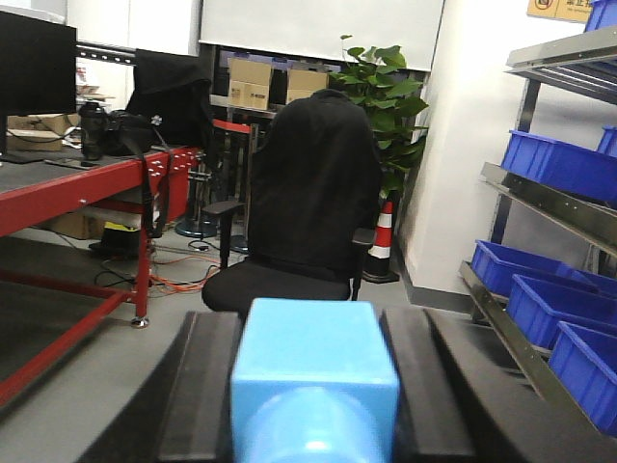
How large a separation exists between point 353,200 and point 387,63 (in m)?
1.40

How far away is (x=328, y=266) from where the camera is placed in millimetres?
1666

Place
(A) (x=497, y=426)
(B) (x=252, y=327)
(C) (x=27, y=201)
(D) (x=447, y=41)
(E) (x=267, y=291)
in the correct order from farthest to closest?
1. (D) (x=447, y=41)
2. (E) (x=267, y=291)
3. (C) (x=27, y=201)
4. (B) (x=252, y=327)
5. (A) (x=497, y=426)

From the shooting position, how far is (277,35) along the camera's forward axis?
122.12 inches

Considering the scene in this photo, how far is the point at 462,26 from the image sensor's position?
89.50 inches

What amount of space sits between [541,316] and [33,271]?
84.03 inches

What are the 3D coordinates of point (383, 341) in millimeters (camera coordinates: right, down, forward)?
(15, 25, 93)

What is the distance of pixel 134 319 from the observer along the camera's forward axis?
6.302 ft

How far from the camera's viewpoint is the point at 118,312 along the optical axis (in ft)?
6.63

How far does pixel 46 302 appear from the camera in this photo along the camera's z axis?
2.02 m

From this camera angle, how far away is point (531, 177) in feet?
5.54

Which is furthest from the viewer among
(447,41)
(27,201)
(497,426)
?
(447,41)

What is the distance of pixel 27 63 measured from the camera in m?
1.44

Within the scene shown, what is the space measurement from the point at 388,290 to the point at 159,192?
1349 mm

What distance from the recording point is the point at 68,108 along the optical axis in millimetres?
1637

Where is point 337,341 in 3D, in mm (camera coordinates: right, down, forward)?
(6, 24, 91)

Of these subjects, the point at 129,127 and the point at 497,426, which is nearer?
the point at 497,426

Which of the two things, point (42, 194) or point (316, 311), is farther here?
point (42, 194)

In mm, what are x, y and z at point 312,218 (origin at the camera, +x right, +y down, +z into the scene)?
(16, 11, 1637)

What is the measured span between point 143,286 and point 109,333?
210mm

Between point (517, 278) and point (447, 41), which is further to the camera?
point (447, 41)

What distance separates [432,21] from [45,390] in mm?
2684

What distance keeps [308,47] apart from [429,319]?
3165mm
